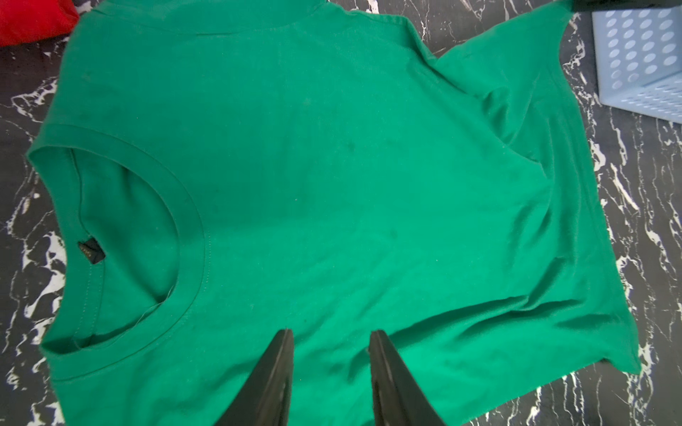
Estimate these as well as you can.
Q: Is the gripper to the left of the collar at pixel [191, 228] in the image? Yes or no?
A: no
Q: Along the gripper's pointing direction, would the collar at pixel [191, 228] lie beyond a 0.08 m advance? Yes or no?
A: yes
